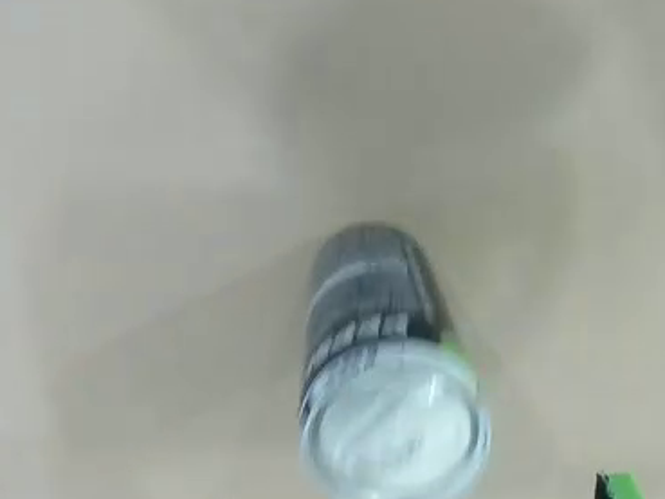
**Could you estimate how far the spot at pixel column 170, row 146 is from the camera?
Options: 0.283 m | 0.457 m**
0.283 m

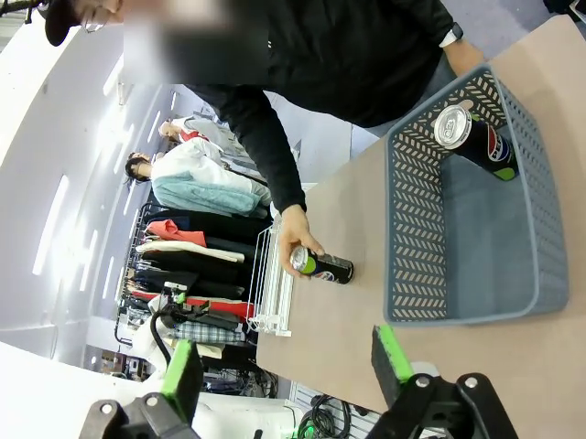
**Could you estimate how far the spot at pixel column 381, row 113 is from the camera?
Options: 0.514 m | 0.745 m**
0.745 m

